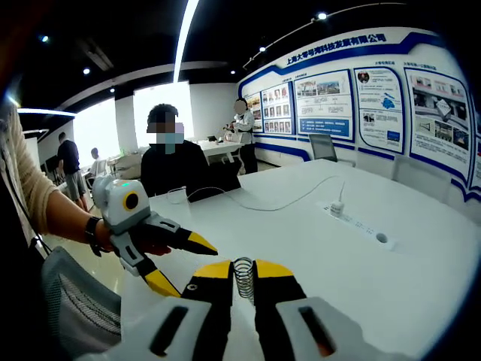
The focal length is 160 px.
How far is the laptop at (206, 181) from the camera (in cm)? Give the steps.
True size ≈ 21.6 cm
Edges: (185, 188), (237, 172)
Apparent size = √((237 - 185)² + (188 - 172)²) = 54 px
Distance from the camera = focal length × true size / apparent size = 160 × 21.6 / 54 = 64.0 cm
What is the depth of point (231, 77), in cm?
410.8
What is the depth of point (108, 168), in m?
3.113
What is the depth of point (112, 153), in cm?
315.7
